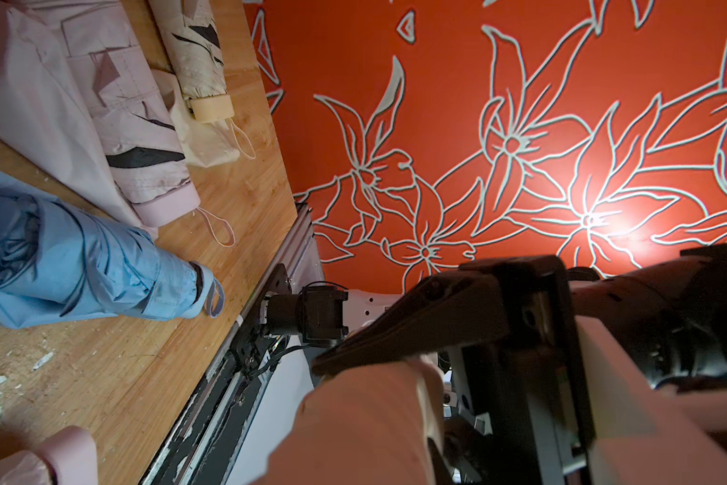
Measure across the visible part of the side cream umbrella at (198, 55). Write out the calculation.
Real span ≈ 5.3 cm
Edge pixels: (172, 65), (220, 48)
Span in the image = sqrt((220 - 172)^2 + (65 - 48)^2) = 51 px
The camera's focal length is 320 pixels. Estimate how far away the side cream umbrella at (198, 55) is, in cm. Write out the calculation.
Distance = focal length * real span / span in the image = 320 * 5.3 / 51 = 33.3 cm
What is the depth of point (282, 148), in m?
0.70
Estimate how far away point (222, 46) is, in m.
0.43
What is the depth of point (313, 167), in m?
0.71
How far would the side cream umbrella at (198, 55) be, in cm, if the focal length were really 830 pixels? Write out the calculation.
Distance = focal length * real span / span in the image = 830 * 5.3 / 51 = 86.3 cm
